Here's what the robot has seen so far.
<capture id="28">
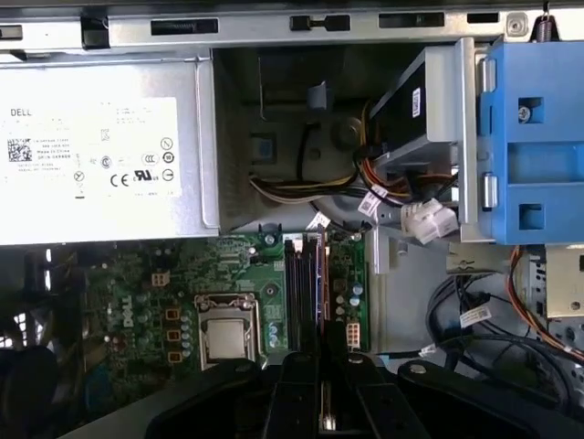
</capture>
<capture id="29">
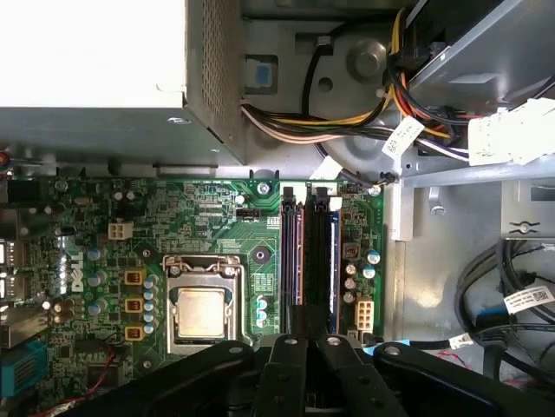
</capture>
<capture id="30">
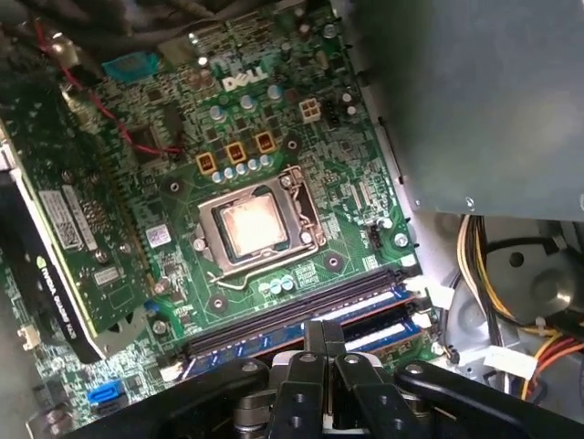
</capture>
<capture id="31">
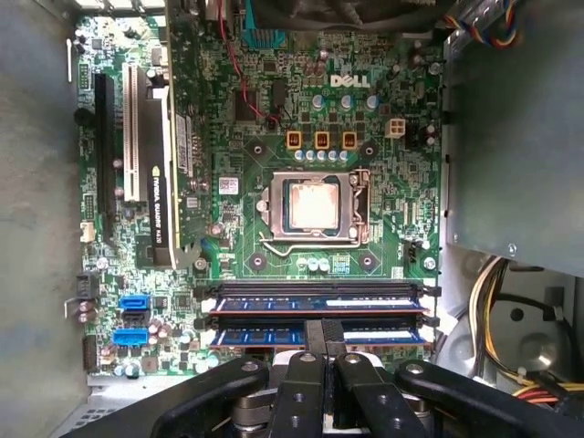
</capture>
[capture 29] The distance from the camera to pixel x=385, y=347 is 4 inches.
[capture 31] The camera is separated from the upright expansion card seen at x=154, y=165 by 7 inches.
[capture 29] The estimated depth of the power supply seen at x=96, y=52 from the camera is 3 inches.
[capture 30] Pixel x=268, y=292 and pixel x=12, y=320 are 6 inches apart.
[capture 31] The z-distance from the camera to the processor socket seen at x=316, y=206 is 9 inches.
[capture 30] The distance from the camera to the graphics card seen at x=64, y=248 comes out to 6 inches.
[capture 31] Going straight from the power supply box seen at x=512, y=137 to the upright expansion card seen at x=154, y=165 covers 7 inches.
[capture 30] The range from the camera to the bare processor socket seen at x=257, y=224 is 8 inches.
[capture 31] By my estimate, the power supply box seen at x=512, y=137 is 7 inches from the camera.
